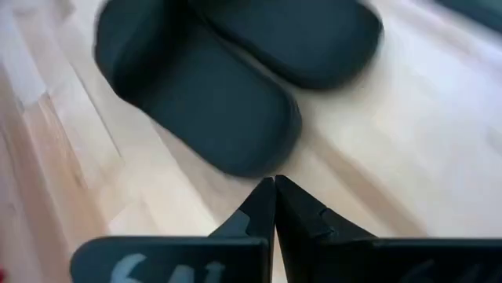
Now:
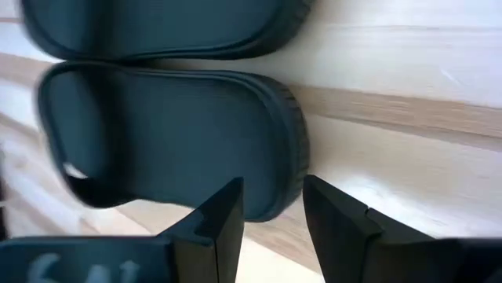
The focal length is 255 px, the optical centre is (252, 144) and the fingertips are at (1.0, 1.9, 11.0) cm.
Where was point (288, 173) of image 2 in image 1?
[264, 162]
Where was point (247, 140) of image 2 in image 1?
[253, 130]
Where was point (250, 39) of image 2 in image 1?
[306, 71]
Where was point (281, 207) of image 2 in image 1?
[238, 177]
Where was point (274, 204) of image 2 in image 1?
[237, 174]
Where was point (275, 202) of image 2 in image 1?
[239, 173]
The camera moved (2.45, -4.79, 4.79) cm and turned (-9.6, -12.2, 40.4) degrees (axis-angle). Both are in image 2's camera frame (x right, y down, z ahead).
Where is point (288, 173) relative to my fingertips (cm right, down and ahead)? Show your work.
In image 1: (264, 162)
Lens distortion: small
With the camera's turn undone = (264, 162) rotated by (9.6, 12.2, -40.4) degrees = (310, 91)
Parallax in y = 91 - 173 = -82 px
Pixels from centre = 91 - 144 = -53 px
Depth = (focal length * move down - pixels from centre * move ahead) / parallax = (255 * (-4.79) - (-53) * 4.79) / (-82) = (-1221.45 - (-253.87)) / (-82) = -967.58 / (-82) = 11.8 cm
Right of the camera = (x - centre x) * depth / focal length = (288 - 252) * 11.8 / 255 = 1.7 cm
Down from the camera = (y - centre y) * depth / focal length = (173 - 144) * 11.8 / 255 = 1.3 cm
From the fingertips = (right, down, depth) - fingertips = (1.7, 1.3, 11.8) - (1.0, 1.9, 11.0) = (0.7, -0.6, 0.8) cm
Between the fingers? maybe
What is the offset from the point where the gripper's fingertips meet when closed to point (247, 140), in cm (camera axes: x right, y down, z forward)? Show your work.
In image 1: (253, 130)
Lens distortion: small
With the camera's turn undone = (253, 130) rotated by (9.6, 12.2, -40.4) degrees = (280, 73)
Parallax in y = 73 - 140 = -67 px
Pixels from centre = 73 - 144 = -71 px
Depth = (focal length * move down - pixels from centre * move ahead) / parallax = (255 * (-4.79) - (-71) * 4.79) / (-67) = (-1221.45 - (-340.09)) / (-67) = -881.36 / (-67) = 13.2 cm
Right of the camera = (x - centre x) * depth / focal length = (247 - 252) * 13.2 / 255 = -0.3 cm
Down from the camera = (y - centre y) * depth / focal length = (140 - 144) * 13.2 / 255 = -0.2 cm
From the fingertips = (right, down, depth) - fingertips = (-0.3, -0.2, 13.2) - (1.0, 1.9, 11.0) = (-1.3, -2.1, 2.2) cm
Between the fingers? no
